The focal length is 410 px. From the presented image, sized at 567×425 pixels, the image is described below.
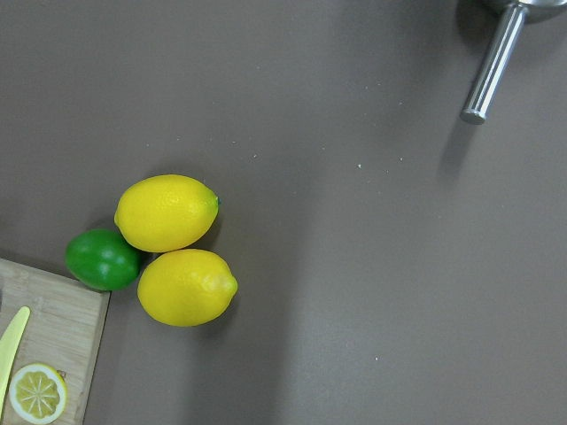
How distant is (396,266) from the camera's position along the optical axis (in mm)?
368

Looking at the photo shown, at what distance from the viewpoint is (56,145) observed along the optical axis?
41.2 cm

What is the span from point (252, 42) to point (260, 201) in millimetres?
150

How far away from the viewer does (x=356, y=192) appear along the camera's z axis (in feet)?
1.221

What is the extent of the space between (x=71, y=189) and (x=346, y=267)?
283 millimetres

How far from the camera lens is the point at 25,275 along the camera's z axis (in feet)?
1.324

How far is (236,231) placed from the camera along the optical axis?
1.270 feet

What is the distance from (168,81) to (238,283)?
0.675 feet

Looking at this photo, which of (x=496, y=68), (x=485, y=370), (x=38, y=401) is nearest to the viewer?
(x=496, y=68)

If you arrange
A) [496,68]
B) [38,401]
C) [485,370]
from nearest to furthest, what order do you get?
[496,68], [485,370], [38,401]

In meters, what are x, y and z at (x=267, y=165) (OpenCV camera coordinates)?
(-0.016, -0.043, 0.383)

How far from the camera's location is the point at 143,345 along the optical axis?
40.0 centimetres

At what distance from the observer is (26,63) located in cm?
41.7

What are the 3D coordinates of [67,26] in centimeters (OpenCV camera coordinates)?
(-21.8, -18.6, 41.1)

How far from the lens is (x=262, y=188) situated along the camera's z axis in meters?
0.384

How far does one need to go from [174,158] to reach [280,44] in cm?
14.6

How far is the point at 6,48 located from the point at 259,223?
0.320 m

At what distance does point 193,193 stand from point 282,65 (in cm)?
14.6

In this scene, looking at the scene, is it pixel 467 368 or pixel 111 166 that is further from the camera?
pixel 111 166

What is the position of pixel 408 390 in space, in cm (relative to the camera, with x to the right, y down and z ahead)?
(11.1, 16.1, 36.6)

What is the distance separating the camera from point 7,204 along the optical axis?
42.0 centimetres

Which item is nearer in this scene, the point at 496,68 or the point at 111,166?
the point at 496,68

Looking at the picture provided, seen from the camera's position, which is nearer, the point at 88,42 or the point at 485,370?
the point at 485,370
